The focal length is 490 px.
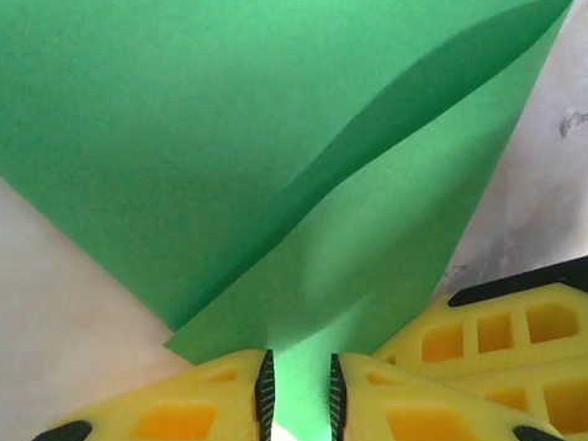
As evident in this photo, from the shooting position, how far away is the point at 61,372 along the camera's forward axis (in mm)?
79

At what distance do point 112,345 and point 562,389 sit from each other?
8.1cm

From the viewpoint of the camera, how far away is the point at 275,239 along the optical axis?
91 millimetres

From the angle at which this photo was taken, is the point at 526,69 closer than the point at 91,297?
No

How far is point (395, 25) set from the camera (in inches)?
3.33

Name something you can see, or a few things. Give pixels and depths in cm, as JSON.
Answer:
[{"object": "green paper", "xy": [221, 83], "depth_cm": 7.3}]

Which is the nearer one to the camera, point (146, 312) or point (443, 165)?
point (146, 312)

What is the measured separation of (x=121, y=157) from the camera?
0.07 metres

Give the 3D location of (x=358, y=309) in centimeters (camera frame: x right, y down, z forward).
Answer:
(1.4, 2.0, 10.9)

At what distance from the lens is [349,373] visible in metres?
0.08

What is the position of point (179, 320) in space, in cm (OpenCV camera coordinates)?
(-2.0, 1.8, 8.7)

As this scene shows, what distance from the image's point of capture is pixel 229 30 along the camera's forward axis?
0.230ft

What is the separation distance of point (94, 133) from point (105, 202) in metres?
0.01

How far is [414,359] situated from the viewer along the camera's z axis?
11.1 centimetres

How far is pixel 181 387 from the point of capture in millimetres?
75

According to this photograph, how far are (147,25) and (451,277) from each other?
97 millimetres

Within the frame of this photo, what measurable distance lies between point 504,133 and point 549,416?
0.193ft
